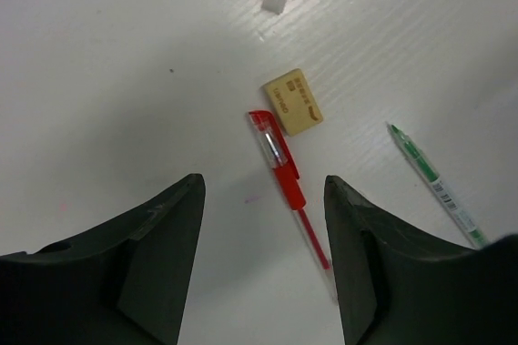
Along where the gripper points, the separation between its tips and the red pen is 5.3 cm.
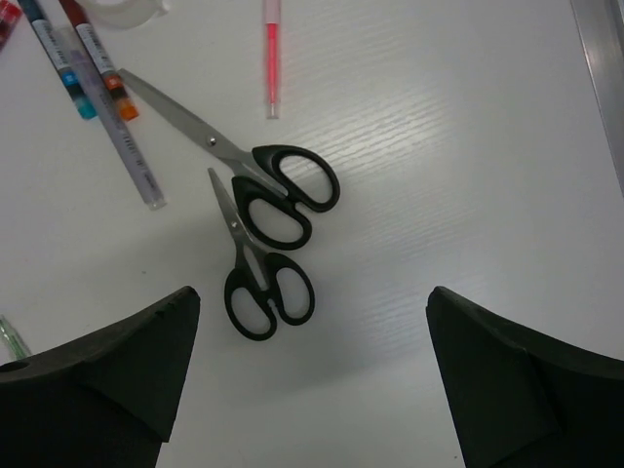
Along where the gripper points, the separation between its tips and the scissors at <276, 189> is 10.1 cm.
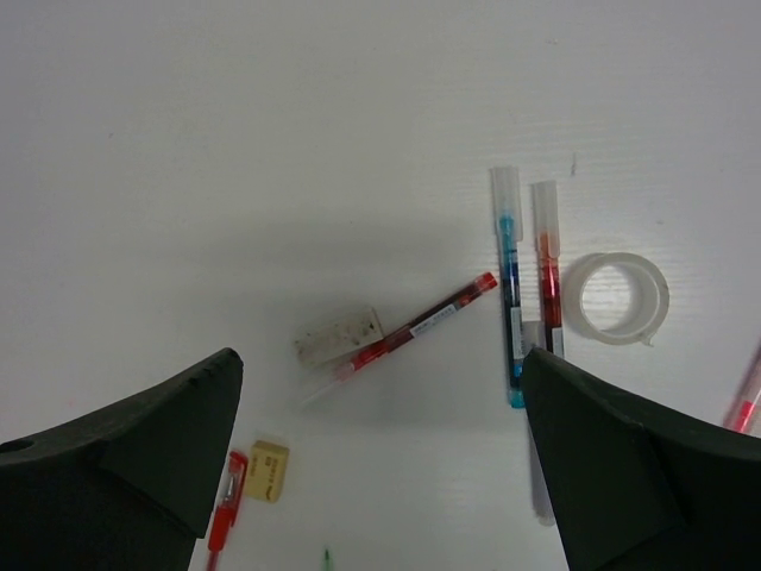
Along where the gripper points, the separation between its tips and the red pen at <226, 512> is 1.1 cm.
